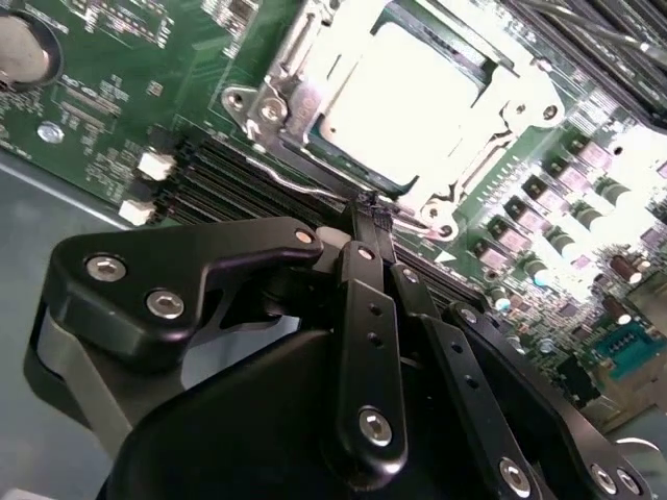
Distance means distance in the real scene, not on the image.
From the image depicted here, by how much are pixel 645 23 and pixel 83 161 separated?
197 mm

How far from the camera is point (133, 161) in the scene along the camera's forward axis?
155 mm

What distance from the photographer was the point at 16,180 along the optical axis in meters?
0.15

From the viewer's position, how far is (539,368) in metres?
0.21

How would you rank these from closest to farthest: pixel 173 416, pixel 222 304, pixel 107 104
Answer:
pixel 173 416 → pixel 222 304 → pixel 107 104

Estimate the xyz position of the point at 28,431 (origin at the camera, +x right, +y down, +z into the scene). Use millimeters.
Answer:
(-179, 108, 240)

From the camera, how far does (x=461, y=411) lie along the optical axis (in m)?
0.07

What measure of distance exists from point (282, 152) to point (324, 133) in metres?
0.02

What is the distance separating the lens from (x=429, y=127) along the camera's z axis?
0.14m

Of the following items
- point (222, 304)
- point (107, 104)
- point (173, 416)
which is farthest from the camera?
point (107, 104)

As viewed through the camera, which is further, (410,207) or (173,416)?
(410,207)

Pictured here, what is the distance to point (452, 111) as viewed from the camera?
0.449 ft

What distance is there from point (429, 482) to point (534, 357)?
16.2cm

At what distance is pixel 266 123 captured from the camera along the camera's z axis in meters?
0.14

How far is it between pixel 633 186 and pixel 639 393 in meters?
0.09

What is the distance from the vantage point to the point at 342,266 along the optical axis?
0.357ft

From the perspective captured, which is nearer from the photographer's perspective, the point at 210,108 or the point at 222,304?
the point at 222,304

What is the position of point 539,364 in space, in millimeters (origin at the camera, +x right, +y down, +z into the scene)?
(104, 59, 206)

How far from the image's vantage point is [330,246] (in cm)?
12.4

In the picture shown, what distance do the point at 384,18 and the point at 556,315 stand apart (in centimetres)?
14.9

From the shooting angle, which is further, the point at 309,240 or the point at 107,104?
the point at 107,104

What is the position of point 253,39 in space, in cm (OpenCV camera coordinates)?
(-2.5, -6.8, 13.3)

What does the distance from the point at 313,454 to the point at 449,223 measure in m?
0.12
